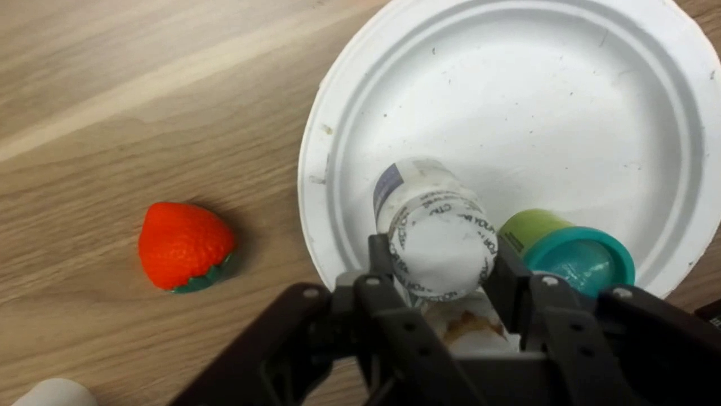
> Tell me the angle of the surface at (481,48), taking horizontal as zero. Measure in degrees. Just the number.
9
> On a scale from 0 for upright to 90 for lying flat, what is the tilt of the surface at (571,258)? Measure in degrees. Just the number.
83
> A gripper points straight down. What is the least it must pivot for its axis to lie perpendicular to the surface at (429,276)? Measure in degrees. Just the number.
2
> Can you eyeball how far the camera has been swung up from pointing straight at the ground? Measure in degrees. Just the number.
16
